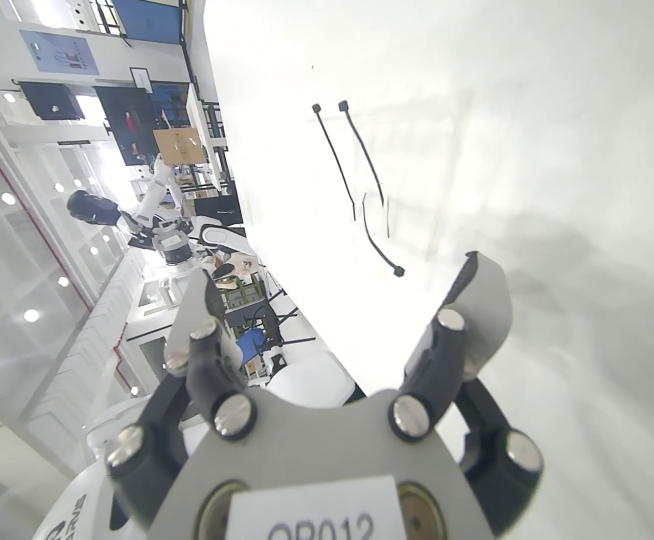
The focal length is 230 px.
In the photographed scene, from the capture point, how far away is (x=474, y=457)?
0.226 feet

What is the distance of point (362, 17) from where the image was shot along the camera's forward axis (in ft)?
0.462

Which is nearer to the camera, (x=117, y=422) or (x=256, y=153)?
(x=256, y=153)

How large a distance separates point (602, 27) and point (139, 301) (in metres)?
6.292

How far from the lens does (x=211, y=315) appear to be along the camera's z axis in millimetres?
91

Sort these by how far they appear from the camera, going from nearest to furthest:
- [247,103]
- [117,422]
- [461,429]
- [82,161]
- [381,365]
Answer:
[461,429] → [381,365] → [247,103] → [117,422] → [82,161]

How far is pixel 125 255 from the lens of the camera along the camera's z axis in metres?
4.776

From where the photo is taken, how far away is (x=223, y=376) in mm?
68

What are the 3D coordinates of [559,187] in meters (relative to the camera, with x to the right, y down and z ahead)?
(0.081, -0.025, 0.084)

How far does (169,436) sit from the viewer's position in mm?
68

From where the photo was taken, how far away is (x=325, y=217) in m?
0.266

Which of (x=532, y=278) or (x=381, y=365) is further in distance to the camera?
(x=381, y=365)

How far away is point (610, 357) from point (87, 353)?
17.998 feet

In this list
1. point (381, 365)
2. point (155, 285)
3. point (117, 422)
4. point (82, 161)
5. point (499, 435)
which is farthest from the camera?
point (155, 285)

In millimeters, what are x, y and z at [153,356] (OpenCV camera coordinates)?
(-3719, 2033, 4523)

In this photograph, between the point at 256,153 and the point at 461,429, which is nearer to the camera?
the point at 461,429

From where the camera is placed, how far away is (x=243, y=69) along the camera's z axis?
13.72 inches

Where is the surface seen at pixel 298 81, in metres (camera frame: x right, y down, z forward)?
(-0.042, -0.173, 0.228)

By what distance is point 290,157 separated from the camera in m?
0.303

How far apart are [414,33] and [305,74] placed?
0.439ft

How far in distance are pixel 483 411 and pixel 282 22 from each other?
0.329 metres

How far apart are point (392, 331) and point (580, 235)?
0.482ft

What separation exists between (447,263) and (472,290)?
54mm
